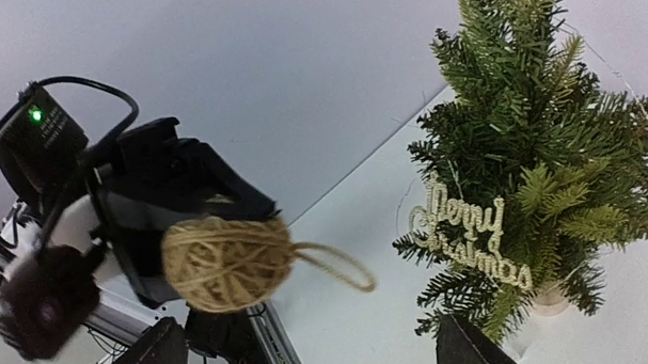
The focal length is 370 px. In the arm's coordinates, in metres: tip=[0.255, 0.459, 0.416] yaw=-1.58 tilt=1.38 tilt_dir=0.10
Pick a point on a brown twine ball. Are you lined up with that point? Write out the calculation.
Brown twine ball: pixel (225, 266)
Going straight down, the gripper lands: below the image
Offset right in the image ≈ -0.033 m
Offset up in the image ≈ 0.034 m
Image right, in the arm's axes = (cos(yaw), sin(yaw)) = (cos(-1.58), sin(-1.58)) = (-0.009, -1.000)
Image up, in the arm's axes = (-sin(yaw), cos(yaw)) = (1.000, -0.009)
Move = offset right × image right + offset up × image up = -0.033 × (-0.009, -1.000) + 0.034 × (1.000, -0.009) = (0.034, 0.033) m
Goal = tip + move = (0.255, 0.459) + (0.034, 0.033) = (0.289, 0.492) m
Distance to move = √(0.034² + 0.033²) = 0.047 m
Lined up (within 0.02 m)? 0.047 ≥ 0.02, so no
